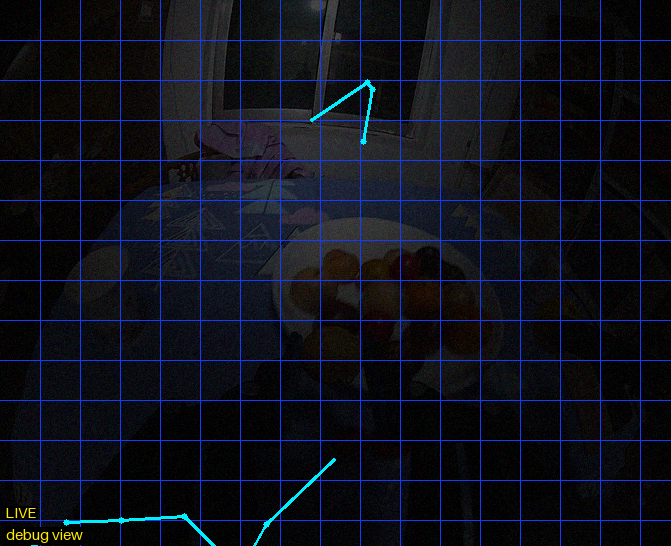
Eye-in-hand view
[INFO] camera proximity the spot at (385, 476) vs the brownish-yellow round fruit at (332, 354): the brownish-yellow round fruit at (332, 354)
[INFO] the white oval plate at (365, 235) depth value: 343mm
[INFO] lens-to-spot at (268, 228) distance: 366mm
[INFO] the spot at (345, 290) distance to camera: 284mm
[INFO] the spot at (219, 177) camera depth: 1148mm
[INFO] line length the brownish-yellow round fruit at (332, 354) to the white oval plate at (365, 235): 257mm
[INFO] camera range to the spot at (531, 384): 213mm
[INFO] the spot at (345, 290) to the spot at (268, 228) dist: 160mm
